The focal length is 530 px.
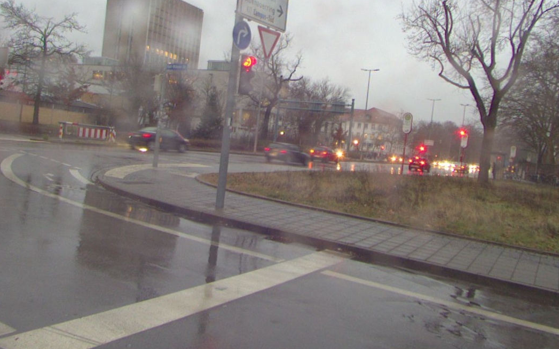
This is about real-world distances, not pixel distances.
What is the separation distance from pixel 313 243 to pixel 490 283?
9.08 ft

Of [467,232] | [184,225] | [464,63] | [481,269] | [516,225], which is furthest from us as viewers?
[464,63]

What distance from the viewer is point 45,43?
5352 cm

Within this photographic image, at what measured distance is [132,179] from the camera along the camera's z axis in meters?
14.4

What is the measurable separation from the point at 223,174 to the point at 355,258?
30.1ft

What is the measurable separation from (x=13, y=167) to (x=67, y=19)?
43482mm

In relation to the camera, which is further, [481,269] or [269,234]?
[269,234]

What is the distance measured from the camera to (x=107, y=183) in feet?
43.3

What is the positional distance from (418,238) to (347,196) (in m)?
3.67

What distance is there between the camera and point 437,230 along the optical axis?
438 inches

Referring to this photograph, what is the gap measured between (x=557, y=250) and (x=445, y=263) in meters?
3.24

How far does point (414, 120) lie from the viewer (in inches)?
1227

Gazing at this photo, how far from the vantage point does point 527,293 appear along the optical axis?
7650 mm

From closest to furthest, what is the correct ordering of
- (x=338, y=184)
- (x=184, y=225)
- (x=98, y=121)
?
(x=184, y=225) → (x=338, y=184) → (x=98, y=121)

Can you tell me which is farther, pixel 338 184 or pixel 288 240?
pixel 338 184

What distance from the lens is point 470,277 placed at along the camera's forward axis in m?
8.02

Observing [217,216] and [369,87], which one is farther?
[369,87]

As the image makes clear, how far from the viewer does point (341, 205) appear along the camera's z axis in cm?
1269

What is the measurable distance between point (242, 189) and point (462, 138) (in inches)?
1351

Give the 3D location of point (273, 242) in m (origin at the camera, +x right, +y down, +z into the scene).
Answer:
(-0.12, 1.07, 8.77)

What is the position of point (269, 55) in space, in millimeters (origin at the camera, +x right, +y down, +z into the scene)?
(-241, -2524, 11481)

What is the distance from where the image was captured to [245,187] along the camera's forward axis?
1442cm

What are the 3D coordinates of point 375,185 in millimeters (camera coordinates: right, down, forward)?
(3044, 331, 17134)
